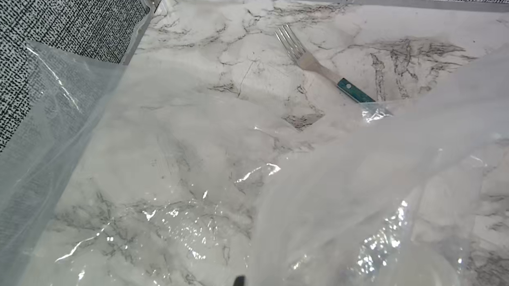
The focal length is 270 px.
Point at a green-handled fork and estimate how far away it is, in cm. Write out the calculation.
Position in the image: (302, 57)
Edges: (276, 30), (359, 102)
Apparent size = √((359 − 276)² + (102 − 30)²) = 110 px
Real size ≈ 14.3 cm
Distance = focal length × real size / apparent size = 270 × 14.3 / 110 = 35.1 cm
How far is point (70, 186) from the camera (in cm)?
31.0
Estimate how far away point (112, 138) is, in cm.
33.1
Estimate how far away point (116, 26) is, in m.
0.429
